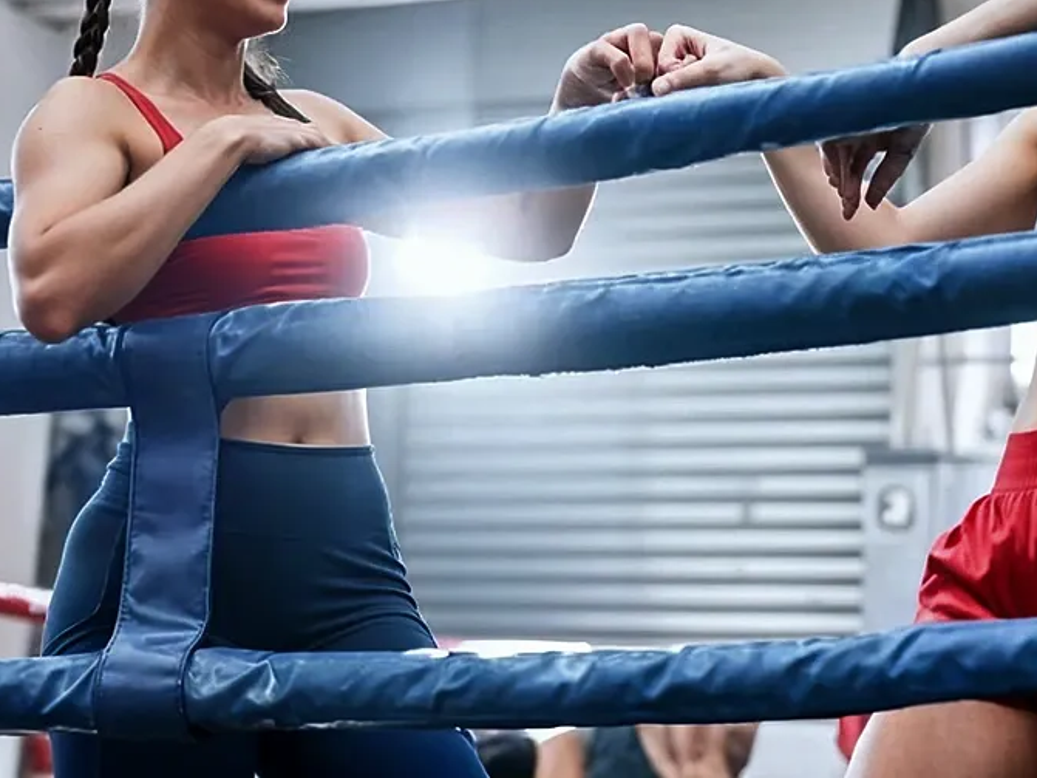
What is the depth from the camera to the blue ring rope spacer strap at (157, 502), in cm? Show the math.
Edge pixels: (178, 317), (146, 737)
Actual span across the view ≈ 31.2 cm
Span in pixels = √((178 − 146)² + (737 − 317)²) = 421 px
Focal length ≈ 2070 px
Depth = focal length × actual span ÷ span in pixels = 2070 × 31.2 ÷ 421 = 153.4 cm
